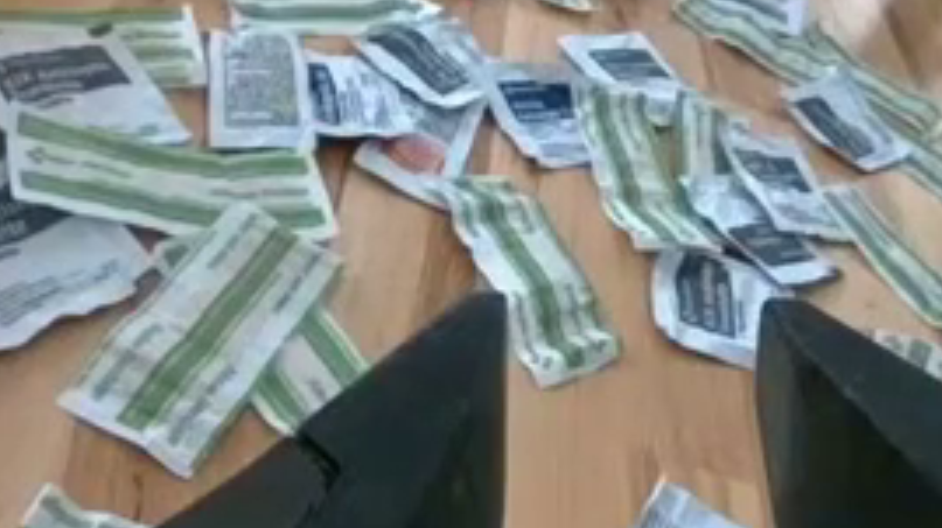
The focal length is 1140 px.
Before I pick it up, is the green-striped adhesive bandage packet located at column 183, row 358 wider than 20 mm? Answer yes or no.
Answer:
yes
